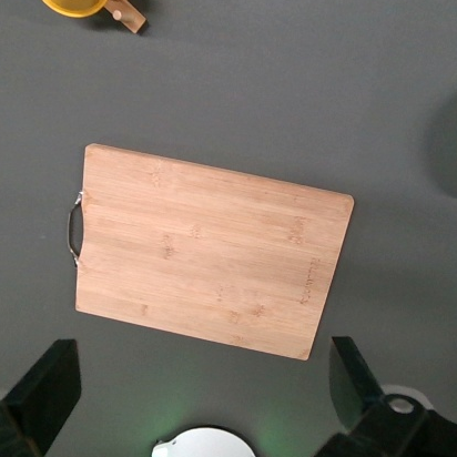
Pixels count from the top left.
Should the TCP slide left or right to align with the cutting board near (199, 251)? left
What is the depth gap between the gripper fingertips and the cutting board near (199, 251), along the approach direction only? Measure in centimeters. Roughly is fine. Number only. 38
